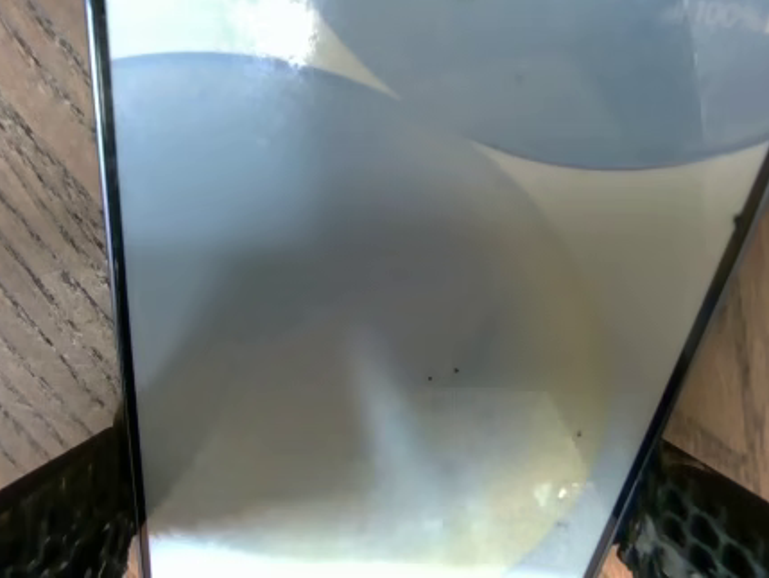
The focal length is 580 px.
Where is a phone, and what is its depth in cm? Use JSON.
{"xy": [447, 130], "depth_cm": 6.4}
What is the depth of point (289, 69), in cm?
6.1
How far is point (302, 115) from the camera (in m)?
0.06
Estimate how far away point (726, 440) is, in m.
0.10
